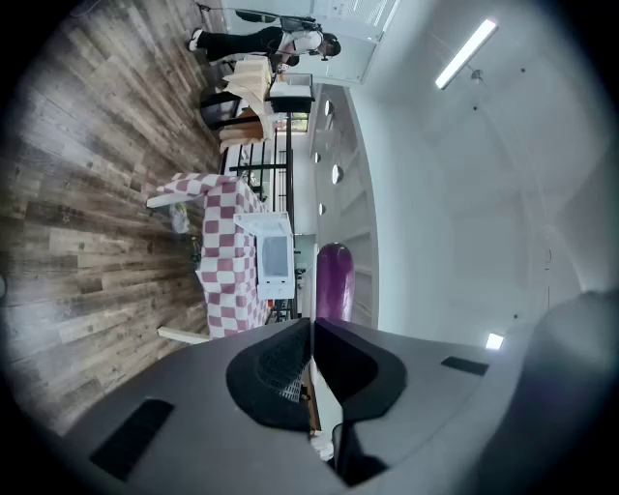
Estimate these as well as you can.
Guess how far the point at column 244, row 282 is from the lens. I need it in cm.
72.9 cm
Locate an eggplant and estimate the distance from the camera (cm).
column 334, row 280, 13.3 cm
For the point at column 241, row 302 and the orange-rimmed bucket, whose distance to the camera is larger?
I can't spot any orange-rimmed bucket.
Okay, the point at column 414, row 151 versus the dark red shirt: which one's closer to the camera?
I don't see any dark red shirt in this image.
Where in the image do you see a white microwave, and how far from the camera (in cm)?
column 274, row 256, 98.4 cm
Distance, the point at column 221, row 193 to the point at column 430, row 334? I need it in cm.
348.9 cm
